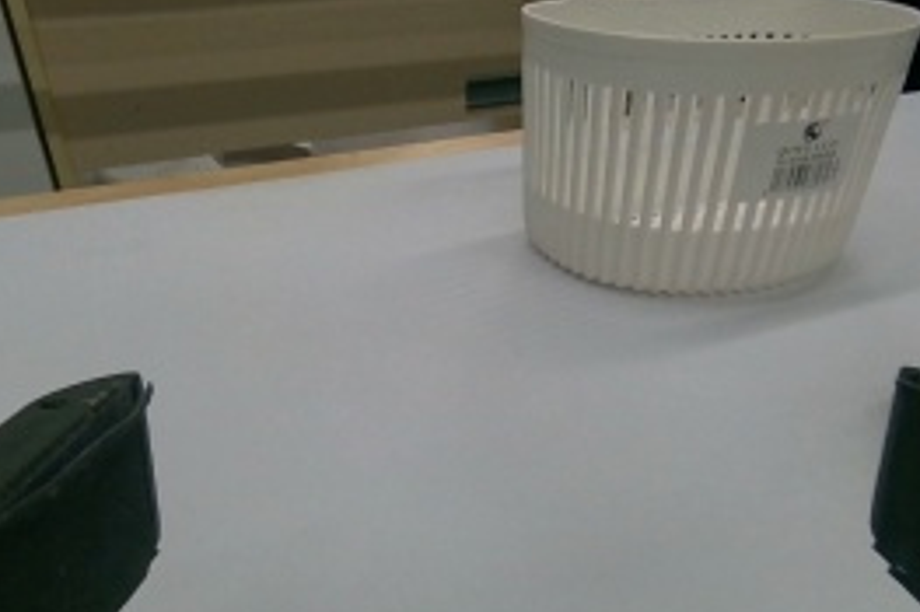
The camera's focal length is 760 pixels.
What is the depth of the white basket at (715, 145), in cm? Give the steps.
Real span: about 14.2 cm
Edges: (522, 115), (890, 115)
Span in pixels = 890 - 522 = 368 px
Depth = focal length * real span / span in pixels = 760 * 14.2 / 368 = 29.3 cm
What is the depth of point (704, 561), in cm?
19.4
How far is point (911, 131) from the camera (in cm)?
51.7
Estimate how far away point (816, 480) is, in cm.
21.9
